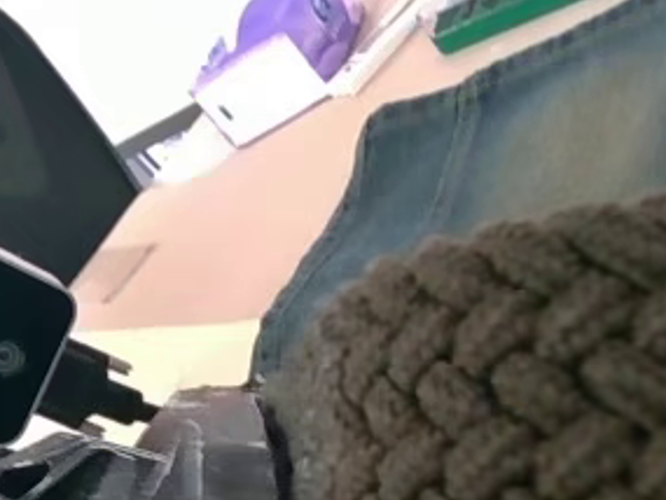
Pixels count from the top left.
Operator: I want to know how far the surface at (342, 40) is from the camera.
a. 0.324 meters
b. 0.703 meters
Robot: b.
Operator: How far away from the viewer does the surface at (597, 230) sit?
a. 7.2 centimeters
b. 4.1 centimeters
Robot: a.
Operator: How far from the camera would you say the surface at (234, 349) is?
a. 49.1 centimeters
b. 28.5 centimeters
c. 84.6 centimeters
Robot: a.
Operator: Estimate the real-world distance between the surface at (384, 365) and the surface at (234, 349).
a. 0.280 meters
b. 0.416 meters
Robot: b.
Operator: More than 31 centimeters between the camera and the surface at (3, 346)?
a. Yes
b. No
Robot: b.
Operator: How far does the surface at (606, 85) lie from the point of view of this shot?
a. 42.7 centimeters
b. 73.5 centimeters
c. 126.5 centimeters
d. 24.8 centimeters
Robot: a.
